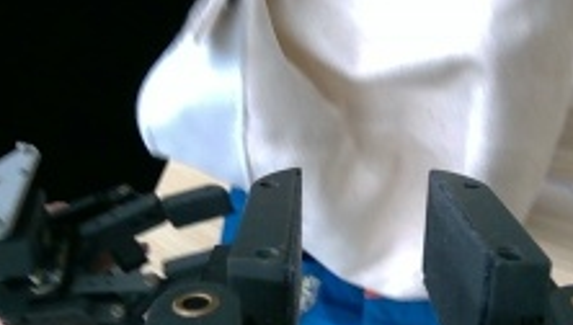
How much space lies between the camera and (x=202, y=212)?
0.342 m

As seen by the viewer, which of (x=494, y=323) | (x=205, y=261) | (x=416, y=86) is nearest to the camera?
(x=494, y=323)

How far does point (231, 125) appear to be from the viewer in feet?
0.502

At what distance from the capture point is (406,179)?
0.180m

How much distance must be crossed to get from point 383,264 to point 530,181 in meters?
0.059

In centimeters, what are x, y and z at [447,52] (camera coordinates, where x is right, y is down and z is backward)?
(4.6, -3.1, -15.8)

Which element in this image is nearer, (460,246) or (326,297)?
(460,246)

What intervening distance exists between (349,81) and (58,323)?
0.710ft

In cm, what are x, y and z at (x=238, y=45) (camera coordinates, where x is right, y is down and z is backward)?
(-1.2, -2.9, -14.3)

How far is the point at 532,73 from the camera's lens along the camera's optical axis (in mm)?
164

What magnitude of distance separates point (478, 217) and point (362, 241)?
10.9 cm

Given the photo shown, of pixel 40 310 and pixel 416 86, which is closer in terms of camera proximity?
pixel 416 86

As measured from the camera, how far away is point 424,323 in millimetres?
289

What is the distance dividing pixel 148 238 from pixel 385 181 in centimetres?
42.3

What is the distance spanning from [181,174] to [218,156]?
16.26 inches

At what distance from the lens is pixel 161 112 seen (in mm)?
156

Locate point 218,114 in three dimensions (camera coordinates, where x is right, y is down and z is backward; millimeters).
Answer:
(-18, -13, -151)

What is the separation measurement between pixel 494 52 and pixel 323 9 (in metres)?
0.050

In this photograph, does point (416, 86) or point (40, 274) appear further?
point (40, 274)

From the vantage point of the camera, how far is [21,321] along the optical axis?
29.3 cm

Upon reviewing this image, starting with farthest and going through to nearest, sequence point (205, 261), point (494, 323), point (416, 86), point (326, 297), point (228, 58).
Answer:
1. point (326, 297)
2. point (205, 261)
3. point (416, 86)
4. point (228, 58)
5. point (494, 323)

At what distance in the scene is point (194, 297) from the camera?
7.3 centimetres

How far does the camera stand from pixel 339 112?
0.168 m
